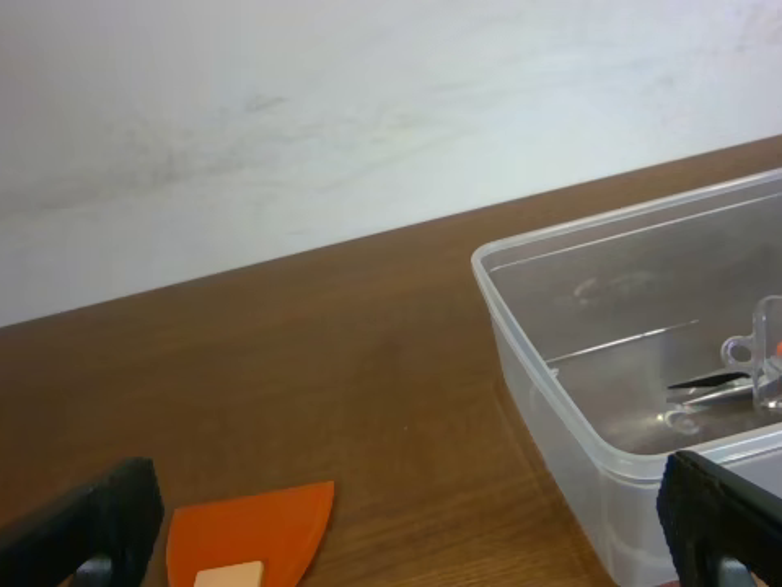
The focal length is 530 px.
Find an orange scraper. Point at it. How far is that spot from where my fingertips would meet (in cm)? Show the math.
Where the fingertips would meet: at (409, 482), depth ≈ 9.5 cm
Orange scraper: at (266, 529), depth ≈ 29.0 cm
Forward = object depth − fingertip depth = 29.0 − 9.5 = 19.5 cm
Right of the fingertips ≈ -8.1 cm
Down from the fingertips ≈ 9.5 cm
Total distance = √(forward² + right² + down²) = √(19.5² + (-8.1)² + 9.5²) = 23.2 cm
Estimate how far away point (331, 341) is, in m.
0.45
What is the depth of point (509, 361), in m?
0.30
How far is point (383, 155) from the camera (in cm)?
59.0
